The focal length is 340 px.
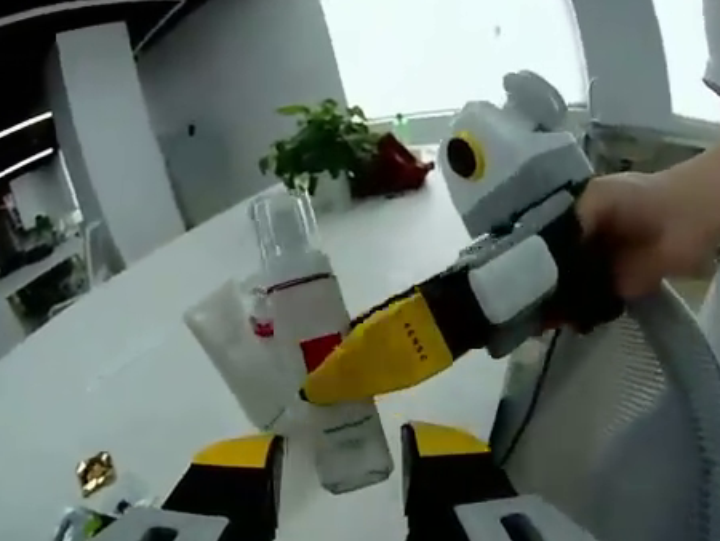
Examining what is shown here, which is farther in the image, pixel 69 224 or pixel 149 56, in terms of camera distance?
pixel 69 224

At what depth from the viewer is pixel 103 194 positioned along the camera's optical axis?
214.5cm

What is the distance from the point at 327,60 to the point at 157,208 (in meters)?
1.958

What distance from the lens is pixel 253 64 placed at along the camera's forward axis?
245.9cm

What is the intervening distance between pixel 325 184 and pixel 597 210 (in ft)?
3.171

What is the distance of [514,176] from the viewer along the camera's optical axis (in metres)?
0.146

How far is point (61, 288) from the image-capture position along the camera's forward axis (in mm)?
2073

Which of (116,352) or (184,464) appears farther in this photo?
(116,352)

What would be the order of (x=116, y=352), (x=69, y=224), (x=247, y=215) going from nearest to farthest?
(x=116, y=352)
(x=247, y=215)
(x=69, y=224)

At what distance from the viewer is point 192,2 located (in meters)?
2.281

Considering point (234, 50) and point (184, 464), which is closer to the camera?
point (184, 464)

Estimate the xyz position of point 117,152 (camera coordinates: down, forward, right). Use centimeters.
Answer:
(-101.4, 219.8, -201.2)

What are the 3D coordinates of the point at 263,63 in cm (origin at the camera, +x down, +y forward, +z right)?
(-178.1, 242.5, -77.6)

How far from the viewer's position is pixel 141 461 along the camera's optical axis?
30.8cm

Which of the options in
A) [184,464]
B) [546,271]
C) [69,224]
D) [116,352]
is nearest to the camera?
[546,271]

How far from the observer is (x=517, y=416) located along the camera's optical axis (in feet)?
1.007

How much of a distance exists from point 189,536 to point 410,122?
2.526 meters

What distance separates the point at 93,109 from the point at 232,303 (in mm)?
2953

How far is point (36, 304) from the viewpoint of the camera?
184.7 cm

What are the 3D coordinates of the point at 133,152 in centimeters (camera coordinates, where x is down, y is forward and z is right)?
(-104.1, 233.6, -193.4)

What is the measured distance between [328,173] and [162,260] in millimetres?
618

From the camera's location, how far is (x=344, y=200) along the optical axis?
1.090m

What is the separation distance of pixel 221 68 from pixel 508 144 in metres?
3.318
